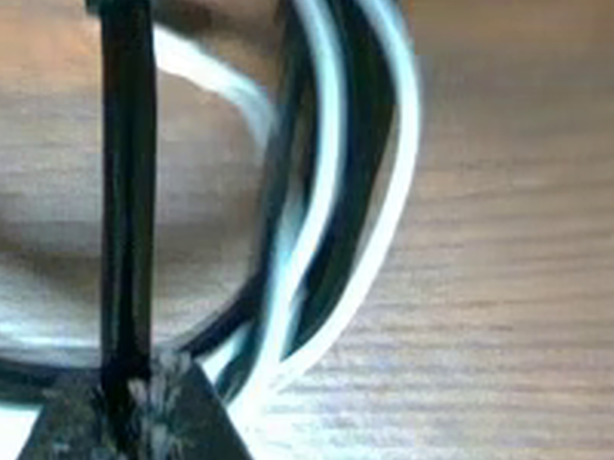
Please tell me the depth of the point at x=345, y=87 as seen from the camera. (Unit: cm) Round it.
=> Around 20 centimeters.
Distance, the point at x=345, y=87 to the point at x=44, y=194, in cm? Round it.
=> Somewhere around 6 centimeters.
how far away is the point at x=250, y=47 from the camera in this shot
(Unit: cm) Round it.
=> Estimated at 20 centimeters.
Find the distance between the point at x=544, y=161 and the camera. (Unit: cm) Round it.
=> Approximately 20 centimeters.
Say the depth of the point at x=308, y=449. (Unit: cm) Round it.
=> Its depth is about 21 centimeters.
